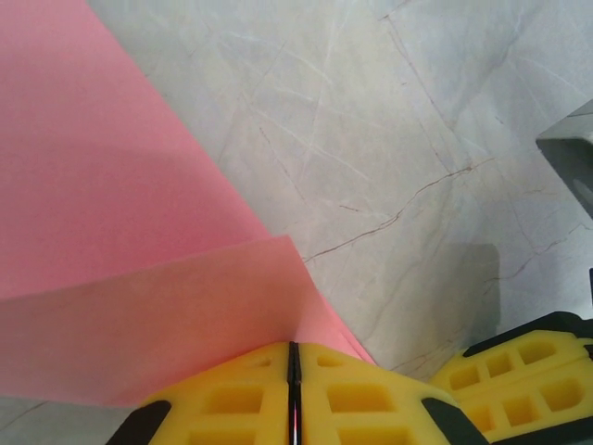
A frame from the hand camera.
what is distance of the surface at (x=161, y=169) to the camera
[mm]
Roughly 81 mm from the viewpoint.

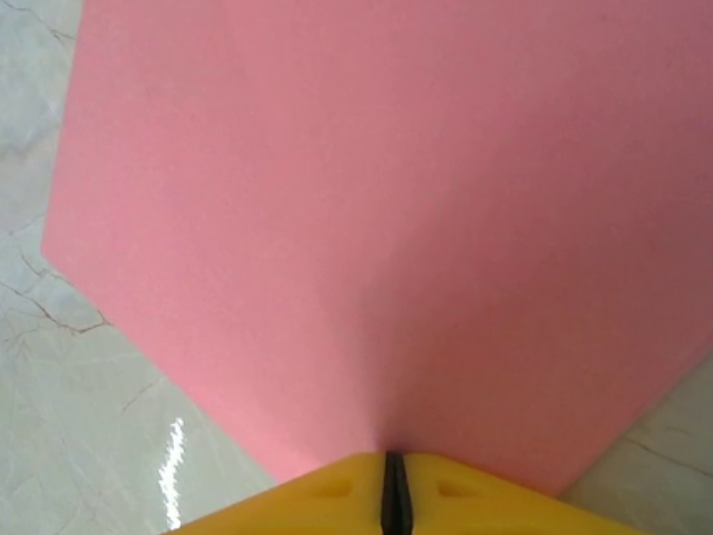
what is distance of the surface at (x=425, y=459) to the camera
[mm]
Roughly 86 mm from the viewpoint.

